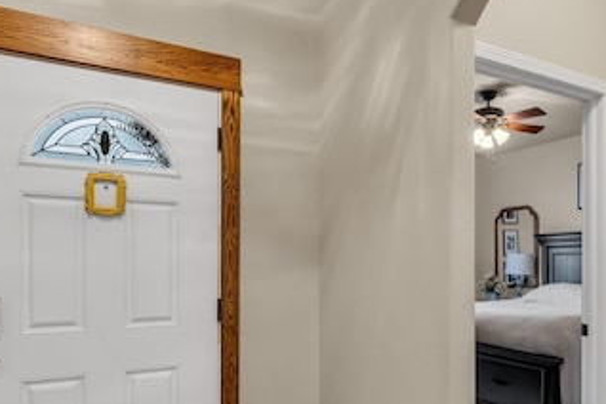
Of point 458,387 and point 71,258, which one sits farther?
point 71,258

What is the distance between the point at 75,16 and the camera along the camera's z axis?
8.17ft

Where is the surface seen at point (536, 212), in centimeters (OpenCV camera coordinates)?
(307, 13, 653)

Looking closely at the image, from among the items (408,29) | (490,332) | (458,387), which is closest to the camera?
(458,387)

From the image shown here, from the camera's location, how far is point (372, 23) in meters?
2.37

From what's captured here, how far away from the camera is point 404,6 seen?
83.6 inches

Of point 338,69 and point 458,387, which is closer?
point 458,387

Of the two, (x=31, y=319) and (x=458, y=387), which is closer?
(x=458, y=387)

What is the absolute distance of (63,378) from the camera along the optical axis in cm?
227

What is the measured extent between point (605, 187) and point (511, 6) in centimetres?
92

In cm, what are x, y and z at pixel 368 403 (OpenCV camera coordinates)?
(29, 88, 220)

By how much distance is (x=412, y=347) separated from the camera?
1.91 m

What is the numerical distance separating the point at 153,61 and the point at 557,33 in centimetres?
179

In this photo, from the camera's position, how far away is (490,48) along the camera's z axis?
220 cm

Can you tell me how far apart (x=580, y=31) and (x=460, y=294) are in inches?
58.3

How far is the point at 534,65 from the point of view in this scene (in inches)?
88.6

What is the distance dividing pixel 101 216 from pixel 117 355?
0.59m

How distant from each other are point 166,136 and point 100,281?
69 cm

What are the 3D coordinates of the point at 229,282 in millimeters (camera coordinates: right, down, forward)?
(-324, 391, 2541)

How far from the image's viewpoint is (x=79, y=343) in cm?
230

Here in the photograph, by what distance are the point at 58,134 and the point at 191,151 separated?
1.66 ft

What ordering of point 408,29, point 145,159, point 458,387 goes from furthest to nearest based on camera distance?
point 145,159, point 408,29, point 458,387

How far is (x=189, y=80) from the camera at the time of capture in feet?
8.53
